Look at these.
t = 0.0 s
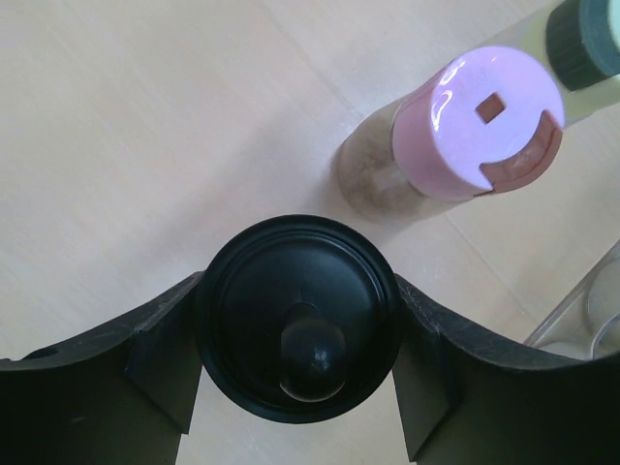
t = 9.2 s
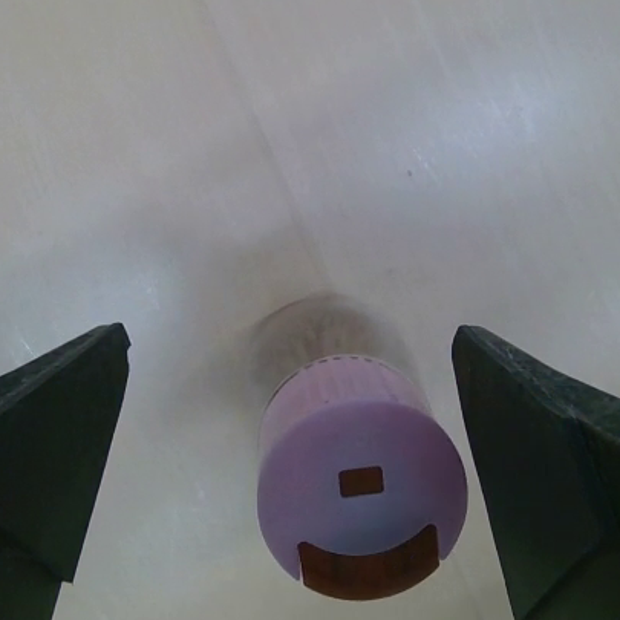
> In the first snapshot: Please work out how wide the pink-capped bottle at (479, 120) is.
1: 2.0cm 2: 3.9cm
2: 3.9cm
